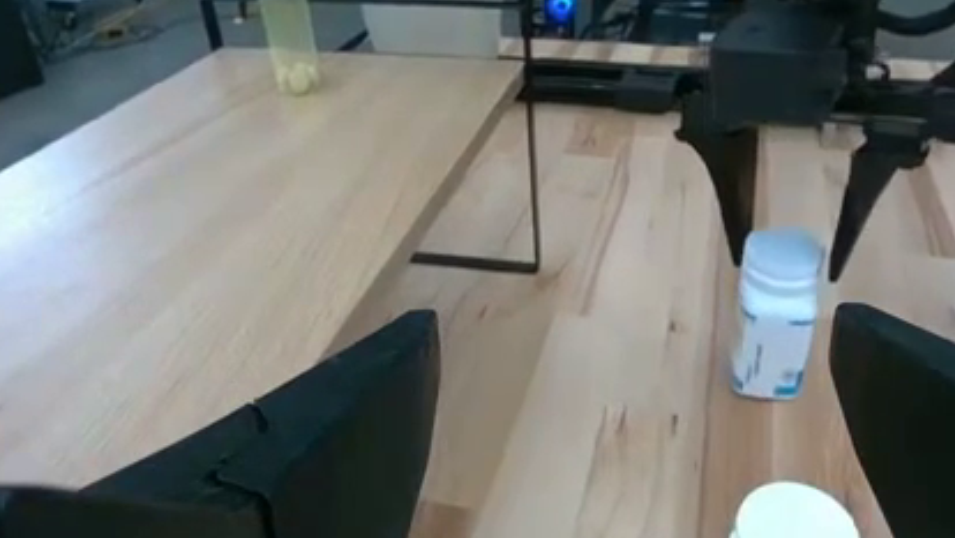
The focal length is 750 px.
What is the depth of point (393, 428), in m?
0.085
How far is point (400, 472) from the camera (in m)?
0.089
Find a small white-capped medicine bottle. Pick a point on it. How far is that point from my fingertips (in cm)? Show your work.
Where the fingertips would meet: at (634, 342), depth ≈ 11.0 cm
Small white-capped medicine bottle: at (780, 250), depth ≈ 38.4 cm
Forward = object depth − fingertip depth = 38.4 − 11.0 = 27.4 cm
Right of the fingertips ≈ 10.0 cm
Down from the fingertips ≈ 0.1 cm
Straight-line distance = √(forward² + right² + down²) = √(27.4² + 10.0² + 0.1²) = 29.2 cm
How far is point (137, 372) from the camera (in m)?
0.215
